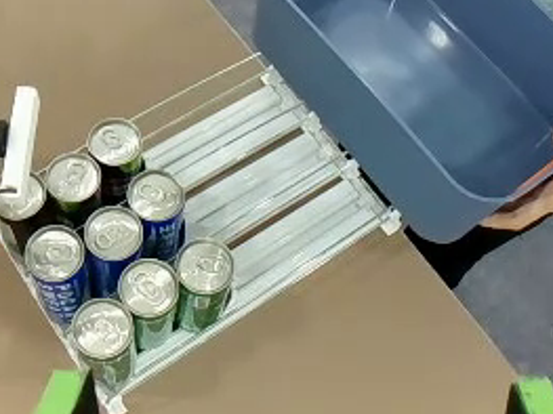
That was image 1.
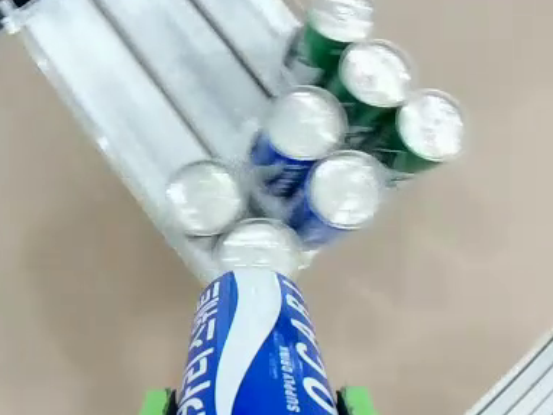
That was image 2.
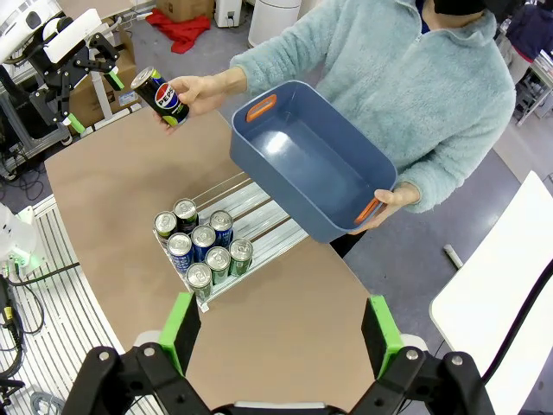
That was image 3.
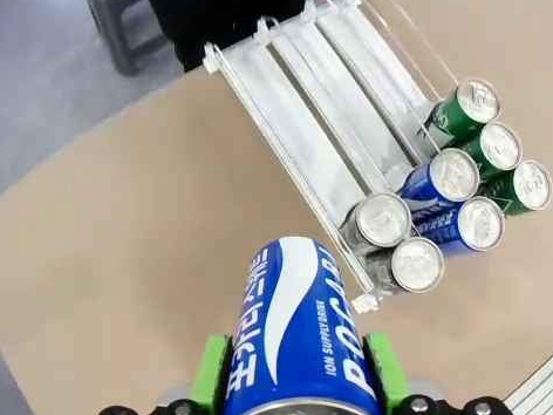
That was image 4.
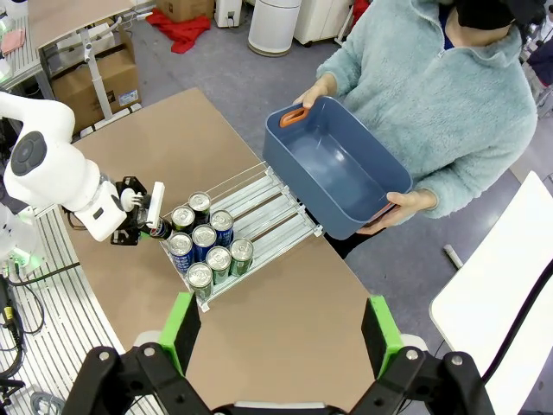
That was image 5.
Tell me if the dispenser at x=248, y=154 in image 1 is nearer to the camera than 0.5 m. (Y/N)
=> N
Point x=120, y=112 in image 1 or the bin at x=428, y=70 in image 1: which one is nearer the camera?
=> The bin at x=428, y=70 in image 1
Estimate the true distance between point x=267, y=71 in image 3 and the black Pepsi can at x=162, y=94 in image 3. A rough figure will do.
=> 0.27 m
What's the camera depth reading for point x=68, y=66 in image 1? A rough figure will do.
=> 0.87 m
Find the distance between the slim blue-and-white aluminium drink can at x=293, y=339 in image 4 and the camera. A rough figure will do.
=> 0.12 m
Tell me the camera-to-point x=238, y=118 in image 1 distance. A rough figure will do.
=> 0.87 m
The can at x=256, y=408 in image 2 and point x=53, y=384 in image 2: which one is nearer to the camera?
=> The can at x=256, y=408 in image 2
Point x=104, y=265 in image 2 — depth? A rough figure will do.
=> 0.44 m
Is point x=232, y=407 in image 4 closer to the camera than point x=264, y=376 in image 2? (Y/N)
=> Y
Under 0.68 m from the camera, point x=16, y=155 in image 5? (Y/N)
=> Y
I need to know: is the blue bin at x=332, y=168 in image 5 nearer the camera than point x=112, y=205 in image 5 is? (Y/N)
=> N
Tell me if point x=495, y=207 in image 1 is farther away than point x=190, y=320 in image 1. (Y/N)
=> N
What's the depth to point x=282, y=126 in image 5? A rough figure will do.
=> 0.64 m
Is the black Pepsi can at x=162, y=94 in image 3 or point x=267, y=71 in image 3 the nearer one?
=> The black Pepsi can at x=162, y=94 in image 3
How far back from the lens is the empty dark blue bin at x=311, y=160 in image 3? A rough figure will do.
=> 0.66 m
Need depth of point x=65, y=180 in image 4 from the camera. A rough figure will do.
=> 0.50 m
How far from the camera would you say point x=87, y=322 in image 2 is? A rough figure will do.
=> 0.44 m
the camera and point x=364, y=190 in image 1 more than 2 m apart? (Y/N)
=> N
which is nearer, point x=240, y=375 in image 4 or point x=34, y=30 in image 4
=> Point x=240, y=375 in image 4
